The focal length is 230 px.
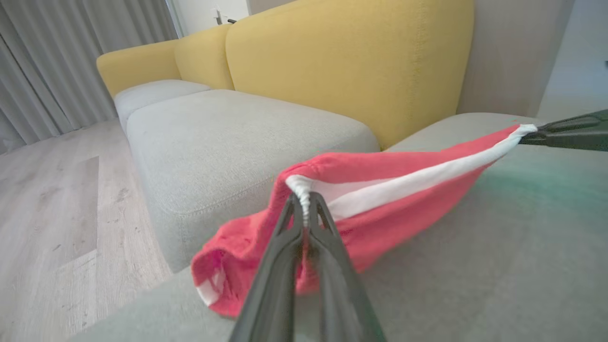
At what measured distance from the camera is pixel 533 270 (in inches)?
7.06

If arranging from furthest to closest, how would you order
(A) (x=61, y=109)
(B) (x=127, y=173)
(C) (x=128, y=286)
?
1. (A) (x=61, y=109)
2. (B) (x=127, y=173)
3. (C) (x=128, y=286)

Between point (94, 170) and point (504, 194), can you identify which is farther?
point (94, 170)

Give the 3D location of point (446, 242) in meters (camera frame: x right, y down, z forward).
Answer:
(0.133, 0.058, 0.215)

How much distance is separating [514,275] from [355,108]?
24.36 inches

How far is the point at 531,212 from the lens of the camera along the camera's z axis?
0.756 ft

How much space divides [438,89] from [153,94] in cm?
159.2

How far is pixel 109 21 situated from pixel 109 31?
100 millimetres

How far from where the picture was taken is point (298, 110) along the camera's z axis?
73.1cm

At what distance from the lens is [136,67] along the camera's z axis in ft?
6.836

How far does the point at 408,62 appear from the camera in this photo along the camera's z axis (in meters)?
0.557

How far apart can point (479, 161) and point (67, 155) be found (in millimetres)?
2597

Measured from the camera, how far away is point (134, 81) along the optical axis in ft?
6.992

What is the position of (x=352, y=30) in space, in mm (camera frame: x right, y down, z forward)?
(133, -415, 627)

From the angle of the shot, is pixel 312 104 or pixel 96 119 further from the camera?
pixel 96 119

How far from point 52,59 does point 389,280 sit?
11.713ft

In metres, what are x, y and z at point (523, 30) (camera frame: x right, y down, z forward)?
(0.576, -0.398, 0.571)

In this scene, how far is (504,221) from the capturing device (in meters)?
0.225

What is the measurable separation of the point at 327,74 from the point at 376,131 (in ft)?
0.819

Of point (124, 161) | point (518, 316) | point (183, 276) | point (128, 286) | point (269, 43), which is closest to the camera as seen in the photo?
point (518, 316)

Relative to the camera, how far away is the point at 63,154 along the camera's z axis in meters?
1.812

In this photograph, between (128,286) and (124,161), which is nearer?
(128,286)

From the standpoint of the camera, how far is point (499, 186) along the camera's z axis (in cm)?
27.3
